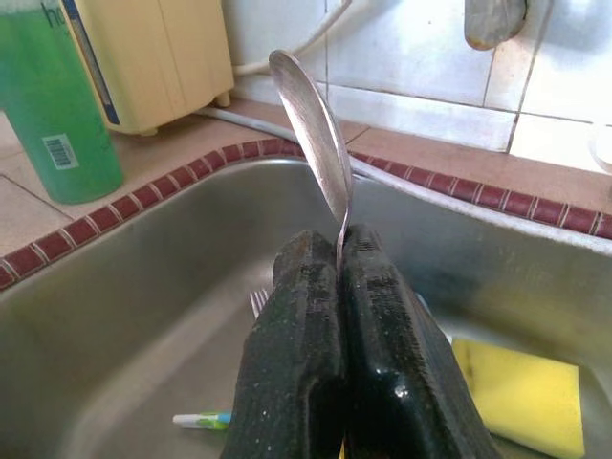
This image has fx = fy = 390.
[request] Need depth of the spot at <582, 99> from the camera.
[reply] 11.2 inches
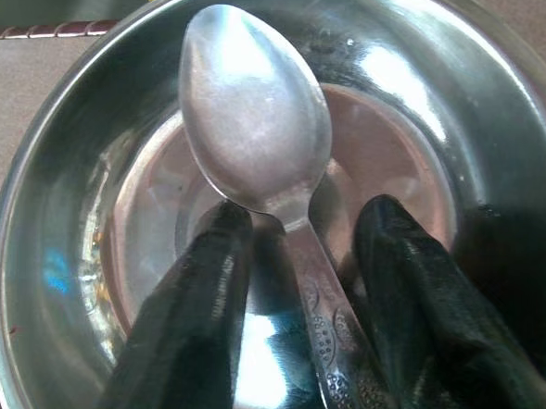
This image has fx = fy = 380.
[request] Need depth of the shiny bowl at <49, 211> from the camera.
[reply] 5.0 inches
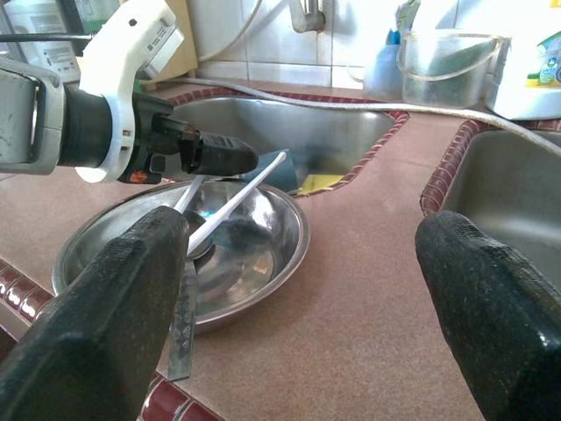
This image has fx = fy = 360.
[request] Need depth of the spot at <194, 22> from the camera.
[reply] 29.0 inches
